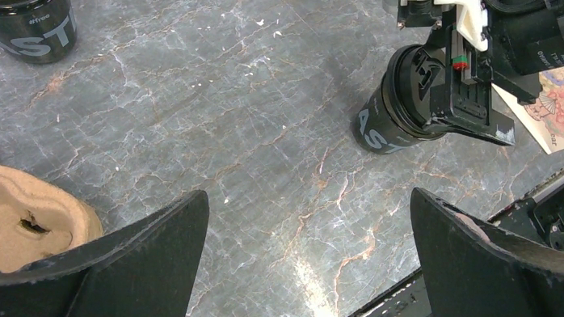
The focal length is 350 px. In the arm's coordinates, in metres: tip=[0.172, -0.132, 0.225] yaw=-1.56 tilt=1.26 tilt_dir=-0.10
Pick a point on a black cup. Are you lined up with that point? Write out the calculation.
Black cup: pixel (18, 6)
Where the gripper would land, going straight down: (240, 246)
Error right in the picture ~ -0.186 m
Error up in the picture ~ 0.159 m
Picture right, in the arm's axes = (cos(yaw), sin(yaw)) = (cos(-1.56), sin(-1.56)) = (0.011, -1.000)
Picture up, in the arm's axes = (-sin(yaw), cos(yaw)) = (1.000, 0.011)
Move = error right * picture right + error up * picture up = -0.186 * (0.011, -1.000) + 0.159 * (1.000, 0.011) = (0.157, 0.188) m
Goal = tip + move = (0.172, -0.132) + (0.157, 0.188) = (0.329, 0.056) m
Length of the move = sqrt(0.157**2 + 0.188**2) = 0.245 m
Lined up (within 0.02 m)? 0.245 >= 0.02, so no
